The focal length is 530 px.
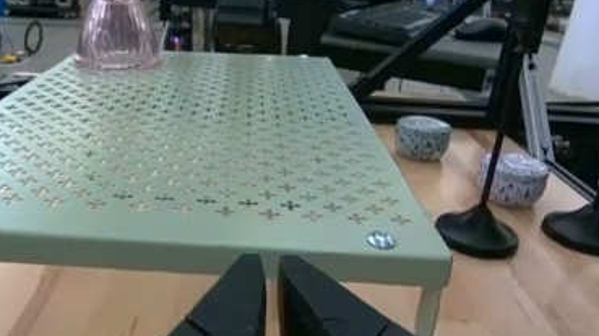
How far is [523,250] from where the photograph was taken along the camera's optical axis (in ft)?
1.686

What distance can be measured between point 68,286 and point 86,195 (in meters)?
0.222

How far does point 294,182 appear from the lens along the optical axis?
22.2cm

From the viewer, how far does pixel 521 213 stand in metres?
0.589

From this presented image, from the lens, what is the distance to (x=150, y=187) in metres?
0.204

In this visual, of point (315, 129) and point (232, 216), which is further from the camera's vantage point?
point (315, 129)

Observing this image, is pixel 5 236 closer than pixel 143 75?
Yes

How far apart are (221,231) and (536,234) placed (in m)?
0.447

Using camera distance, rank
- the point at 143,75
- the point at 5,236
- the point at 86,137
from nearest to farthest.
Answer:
the point at 5,236 < the point at 86,137 < the point at 143,75

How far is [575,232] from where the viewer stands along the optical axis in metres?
0.534

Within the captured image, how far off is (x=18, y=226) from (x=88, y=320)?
203 mm

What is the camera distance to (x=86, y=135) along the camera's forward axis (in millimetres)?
246

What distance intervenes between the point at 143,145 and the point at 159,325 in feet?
0.531

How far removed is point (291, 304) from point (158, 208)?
0.109 m

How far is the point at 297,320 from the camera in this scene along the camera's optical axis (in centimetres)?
8.7

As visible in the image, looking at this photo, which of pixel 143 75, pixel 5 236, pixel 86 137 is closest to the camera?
pixel 5 236

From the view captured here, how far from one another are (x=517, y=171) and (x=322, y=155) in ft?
1.375

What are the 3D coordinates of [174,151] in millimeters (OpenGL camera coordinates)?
(-58, 7, -239)

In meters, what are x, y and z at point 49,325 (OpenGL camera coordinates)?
(-0.169, -0.107, -0.332)

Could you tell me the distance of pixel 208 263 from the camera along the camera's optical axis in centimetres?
17.2

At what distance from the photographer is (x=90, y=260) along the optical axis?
0.167 metres

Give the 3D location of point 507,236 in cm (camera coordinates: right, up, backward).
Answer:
(18.7, -6.3, -50.8)

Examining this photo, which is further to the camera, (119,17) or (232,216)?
(119,17)
